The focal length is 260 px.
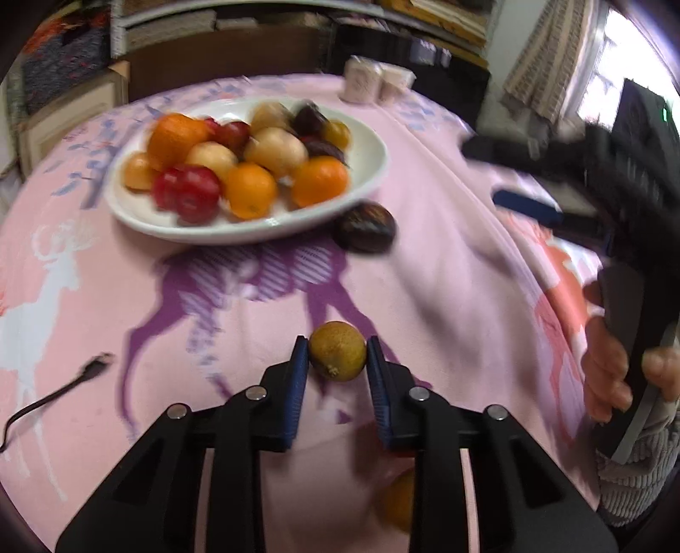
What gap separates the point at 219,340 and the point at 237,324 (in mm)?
14

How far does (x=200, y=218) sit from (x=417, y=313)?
154 mm

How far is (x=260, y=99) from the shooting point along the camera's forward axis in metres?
0.265

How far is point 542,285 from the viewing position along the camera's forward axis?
19.3 cm

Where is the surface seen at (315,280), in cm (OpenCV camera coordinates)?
(-1.3, 0.0, 16.2)

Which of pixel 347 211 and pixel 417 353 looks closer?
pixel 417 353

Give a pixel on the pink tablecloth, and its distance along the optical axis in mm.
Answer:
[446, 272], 186 mm

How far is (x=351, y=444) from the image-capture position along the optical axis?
110 millimetres

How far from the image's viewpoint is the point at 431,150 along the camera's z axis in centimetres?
31.6

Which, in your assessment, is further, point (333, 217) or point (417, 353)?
point (333, 217)

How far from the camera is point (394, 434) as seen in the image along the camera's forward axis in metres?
0.064

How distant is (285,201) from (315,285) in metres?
0.071

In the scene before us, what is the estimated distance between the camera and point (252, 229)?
12.9 cm

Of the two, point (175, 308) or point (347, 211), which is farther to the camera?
point (347, 211)

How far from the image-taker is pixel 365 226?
0.167m

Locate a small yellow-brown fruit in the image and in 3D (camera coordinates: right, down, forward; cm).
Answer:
[337, 356], at (0.0, 3.3, 11.0)

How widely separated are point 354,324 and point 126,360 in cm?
13.9

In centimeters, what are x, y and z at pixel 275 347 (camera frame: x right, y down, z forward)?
(-3.3, 3.6, 13.4)

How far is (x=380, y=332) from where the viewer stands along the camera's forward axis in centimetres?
14.9
